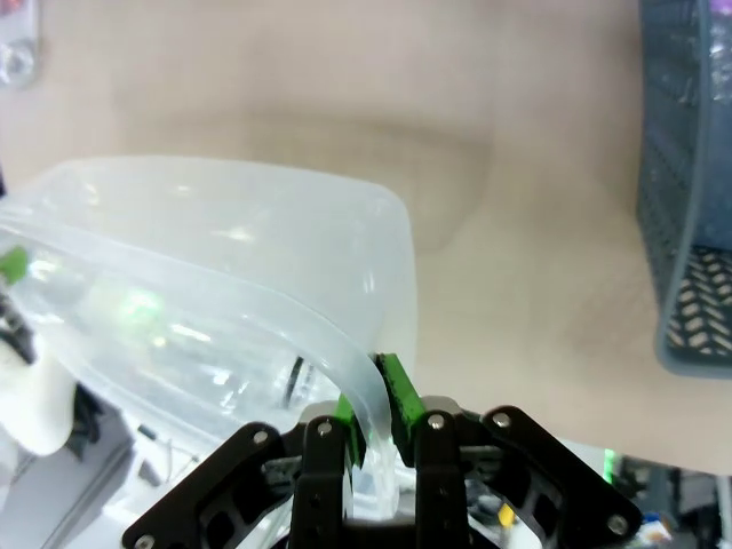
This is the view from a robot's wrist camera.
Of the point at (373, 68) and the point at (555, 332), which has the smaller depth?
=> The point at (373, 68) is the nearer one.
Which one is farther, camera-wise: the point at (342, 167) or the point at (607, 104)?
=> The farther one is the point at (342, 167).
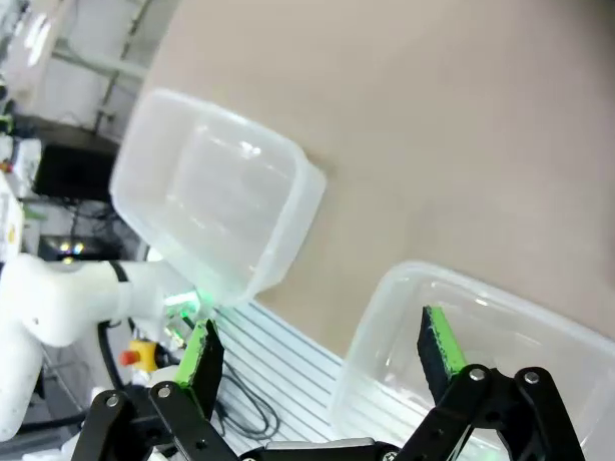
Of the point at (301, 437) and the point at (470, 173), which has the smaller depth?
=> The point at (470, 173) is the nearer one.
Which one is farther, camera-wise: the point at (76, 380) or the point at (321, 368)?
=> The farther one is the point at (76, 380).
